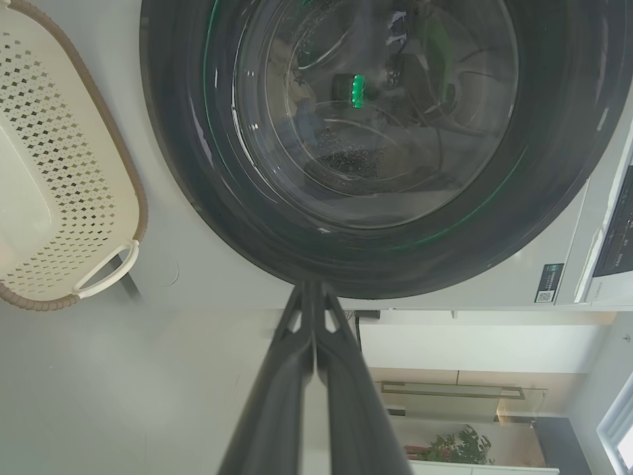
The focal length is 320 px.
Quick check: how far is the surface at column 249, row 225 from the surface at column 89, row 255? No need to be exact.
24 cm.

Quick check: how far is the surface at column 49, row 244 from the surface at column 479, row 45? No need to be exact.
60 cm.

Quick check: how far is the surface at column 8, row 200 from the surface at column 10, row 278? No need to be exact.
11 cm.

